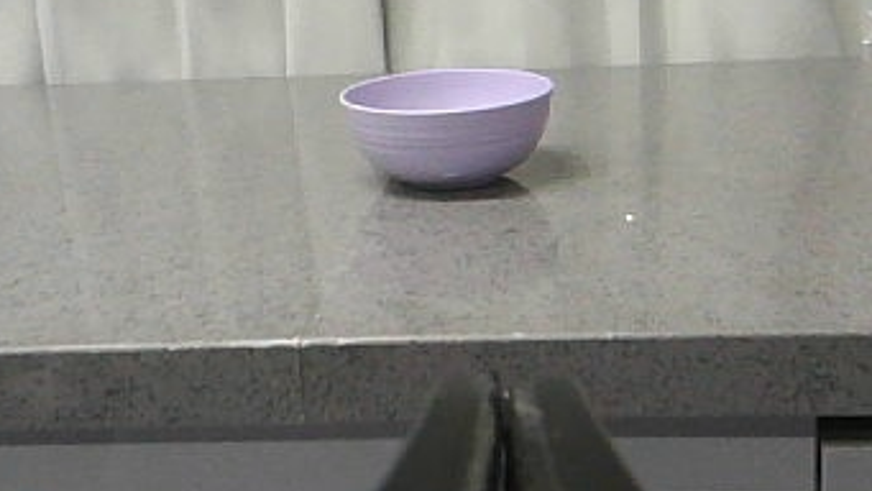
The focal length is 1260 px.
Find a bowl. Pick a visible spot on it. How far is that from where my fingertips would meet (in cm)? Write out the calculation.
Where the fingertips would meet: pixel (505, 464), depth ≈ 12.0 cm
Bowl: pixel (433, 126), depth ≈ 72.9 cm
Forward = object depth - fingertip depth = 72.9 - 12.0 = 60.9 cm
Right of the fingertips ≈ -4.1 cm
Down from the fingertips ≈ -4.4 cm
Total distance = sqrt(forward^2 + right^2 + down^2) = sqrt(60.9^2 + (-4.1)^2 + (-4.4)^2) = 61.2 cm
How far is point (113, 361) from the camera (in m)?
0.563
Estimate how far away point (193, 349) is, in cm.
56.1
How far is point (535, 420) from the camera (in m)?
0.105
